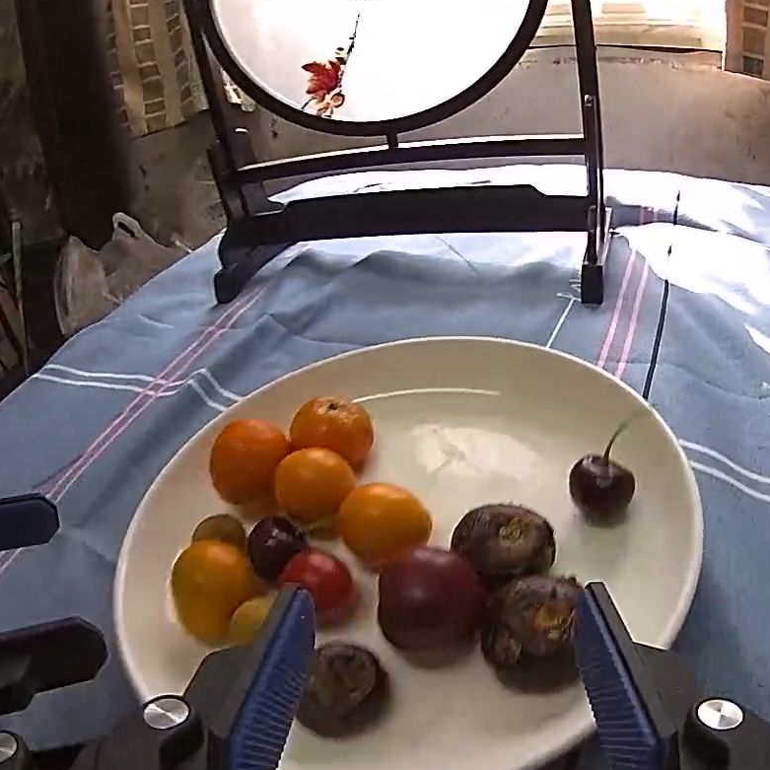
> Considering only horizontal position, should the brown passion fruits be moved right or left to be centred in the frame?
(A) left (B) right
A
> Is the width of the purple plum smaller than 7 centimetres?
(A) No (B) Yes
B
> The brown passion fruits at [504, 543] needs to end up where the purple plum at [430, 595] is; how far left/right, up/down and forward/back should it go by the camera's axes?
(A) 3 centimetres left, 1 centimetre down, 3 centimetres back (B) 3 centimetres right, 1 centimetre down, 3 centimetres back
A
